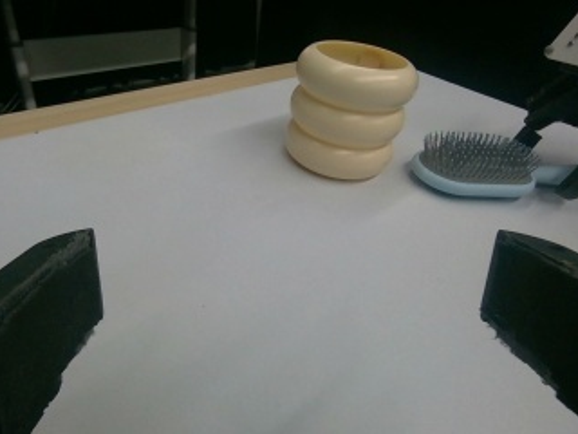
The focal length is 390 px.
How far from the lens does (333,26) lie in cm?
145.1

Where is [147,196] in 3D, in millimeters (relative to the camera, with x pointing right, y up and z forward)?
(-110, 16, 296)

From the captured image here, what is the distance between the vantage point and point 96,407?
0.559 ft

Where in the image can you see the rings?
[349,103]

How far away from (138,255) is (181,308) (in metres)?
0.051

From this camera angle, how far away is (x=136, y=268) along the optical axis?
9.37 inches

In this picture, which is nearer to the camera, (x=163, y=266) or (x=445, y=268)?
(x=163, y=266)

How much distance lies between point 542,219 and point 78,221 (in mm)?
388

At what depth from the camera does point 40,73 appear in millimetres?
1406

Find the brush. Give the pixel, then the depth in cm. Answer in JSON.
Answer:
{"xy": [477, 165], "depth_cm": 37.3}

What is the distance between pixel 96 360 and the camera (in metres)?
0.188

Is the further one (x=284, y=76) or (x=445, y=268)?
(x=284, y=76)

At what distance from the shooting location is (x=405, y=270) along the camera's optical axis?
0.927ft

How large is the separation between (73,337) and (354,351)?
0.178 meters

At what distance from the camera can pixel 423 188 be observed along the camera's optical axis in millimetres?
375

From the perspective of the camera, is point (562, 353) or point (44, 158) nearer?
point (562, 353)

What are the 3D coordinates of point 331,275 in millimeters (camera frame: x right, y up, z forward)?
(28, -39, 265)

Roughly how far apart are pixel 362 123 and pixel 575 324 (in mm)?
267

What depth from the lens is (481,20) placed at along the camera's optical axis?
109.4 cm
